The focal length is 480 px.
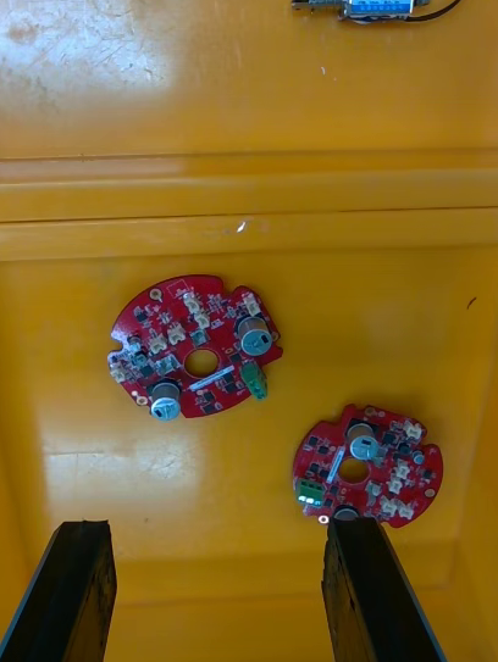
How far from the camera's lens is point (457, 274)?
270 mm

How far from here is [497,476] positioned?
29.9cm

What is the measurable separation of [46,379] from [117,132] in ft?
0.470

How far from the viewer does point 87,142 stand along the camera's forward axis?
225 mm

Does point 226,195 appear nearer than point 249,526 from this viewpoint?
Yes

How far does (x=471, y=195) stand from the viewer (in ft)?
0.618

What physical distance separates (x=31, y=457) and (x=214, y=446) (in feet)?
0.372

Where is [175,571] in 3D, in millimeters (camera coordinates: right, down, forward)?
(-52, 168, 339)

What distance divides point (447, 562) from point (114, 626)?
23.8 cm

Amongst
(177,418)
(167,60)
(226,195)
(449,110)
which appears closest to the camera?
(226,195)

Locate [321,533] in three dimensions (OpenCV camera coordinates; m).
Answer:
(0.049, 0.138, 0.335)

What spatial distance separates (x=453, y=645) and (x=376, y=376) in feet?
0.633

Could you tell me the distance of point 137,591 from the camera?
1.124ft

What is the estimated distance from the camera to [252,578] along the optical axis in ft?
1.138

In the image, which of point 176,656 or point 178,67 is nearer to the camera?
point 178,67

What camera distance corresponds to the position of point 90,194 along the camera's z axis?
6.88 inches

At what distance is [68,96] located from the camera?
0.217 m

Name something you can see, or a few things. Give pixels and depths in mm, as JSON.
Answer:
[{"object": "yellow bin", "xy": [39, 295], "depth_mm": 252}]
